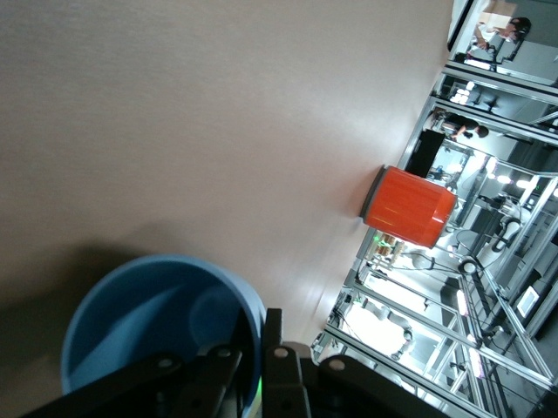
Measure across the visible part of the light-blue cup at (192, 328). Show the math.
True size ≈ 7.4 cm
Endpoints: (71, 321), (260, 332)
Size in pixels = √((260 - 71)² + (332 - 321)²) = 189 px
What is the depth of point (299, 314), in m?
0.713
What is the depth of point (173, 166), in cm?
15.8
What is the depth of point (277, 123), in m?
0.241
